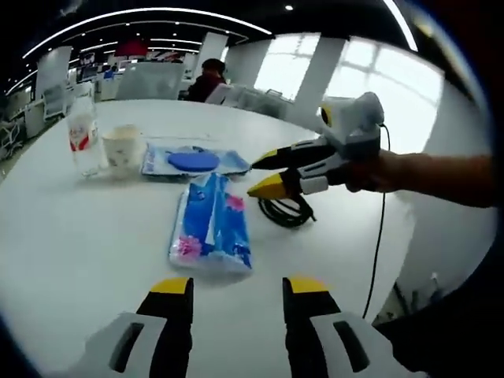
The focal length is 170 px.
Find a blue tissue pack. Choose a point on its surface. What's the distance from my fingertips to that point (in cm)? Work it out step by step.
Where the fingertips would meet: pixel (241, 263), depth ≈ 12.4 cm
Blue tissue pack: pixel (210, 235), depth ≈ 16.6 cm
Ahead = object depth - fingertip depth = 16.6 - 12.4 = 4.2 cm
Right of the fingertips ≈ -3.3 cm
Down from the fingertips ≈ -1.3 cm
Straight-line distance = sqrt(ahead^2 + right^2 + down^2) = sqrt(4.2^2 + (-3.3)^2 + (-1.3)^2) = 5.5 cm
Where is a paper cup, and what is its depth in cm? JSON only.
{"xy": [121, 142], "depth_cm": 19.6}
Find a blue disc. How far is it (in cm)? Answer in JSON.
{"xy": [193, 161], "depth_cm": 31.4}
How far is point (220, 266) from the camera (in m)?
0.170
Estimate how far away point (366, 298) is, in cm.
19.1
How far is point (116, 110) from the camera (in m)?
0.493
